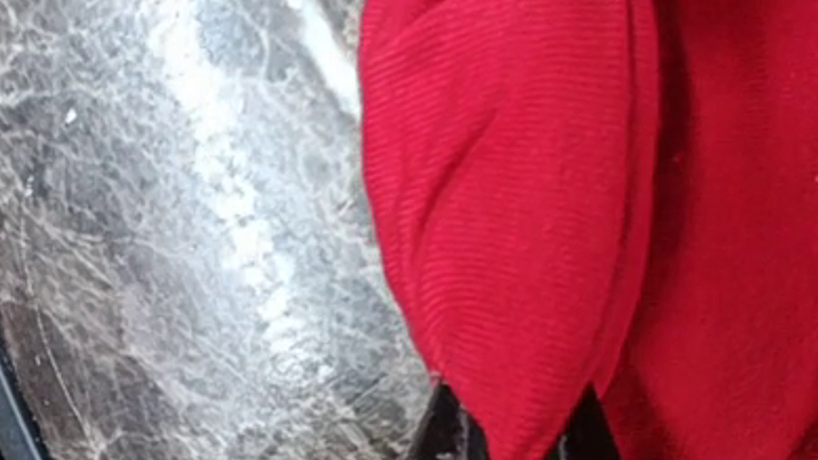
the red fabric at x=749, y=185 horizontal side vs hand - Right.
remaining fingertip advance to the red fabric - 27 mm.
